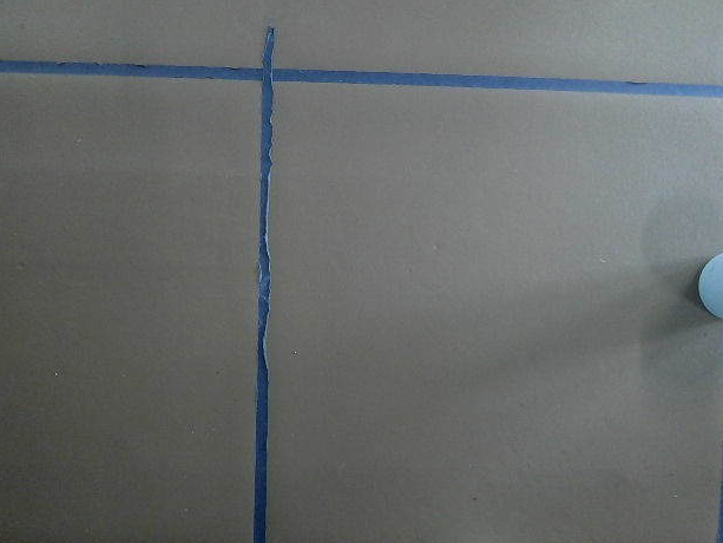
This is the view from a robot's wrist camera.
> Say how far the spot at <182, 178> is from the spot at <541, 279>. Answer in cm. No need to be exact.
about 31 cm
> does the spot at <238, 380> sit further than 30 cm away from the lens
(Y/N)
Y
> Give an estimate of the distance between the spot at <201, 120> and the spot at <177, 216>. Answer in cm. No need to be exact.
about 8 cm
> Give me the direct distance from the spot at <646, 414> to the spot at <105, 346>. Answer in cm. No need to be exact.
about 46 cm
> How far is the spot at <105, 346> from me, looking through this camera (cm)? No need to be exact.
about 44 cm
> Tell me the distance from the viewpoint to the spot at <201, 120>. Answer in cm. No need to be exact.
about 44 cm
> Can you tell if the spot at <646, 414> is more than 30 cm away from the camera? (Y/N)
Y
